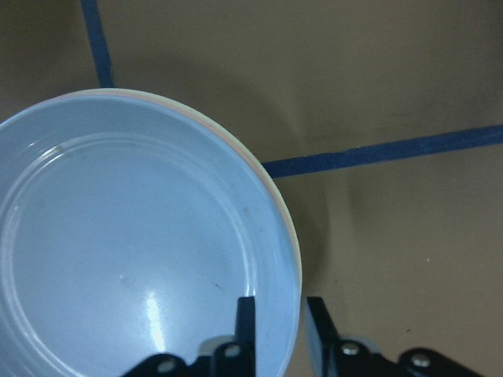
[request] how much further forward from the jaw tips to the blue plate seen at (133, 251)
I need it in cm.
[reply] I'd say 5.5 centimetres.
[request] The blue plate seen at (133, 251) — how much sideways and how much up or down to line up? I need it in cm.
[reply] The offset is 8.3 centimetres left and 1.7 centimetres up.
